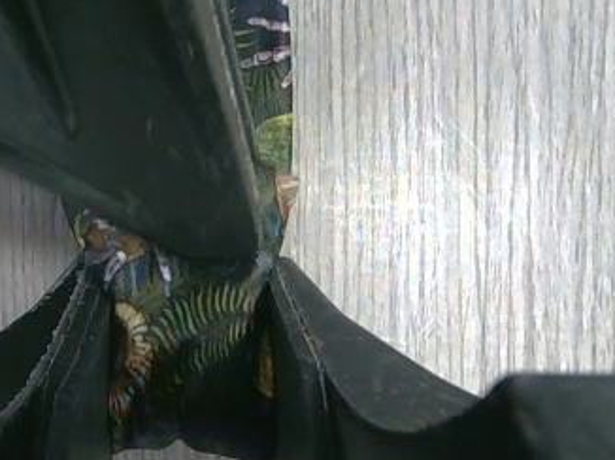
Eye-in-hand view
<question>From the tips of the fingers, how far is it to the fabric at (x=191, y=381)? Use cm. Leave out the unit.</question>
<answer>3.1</answer>
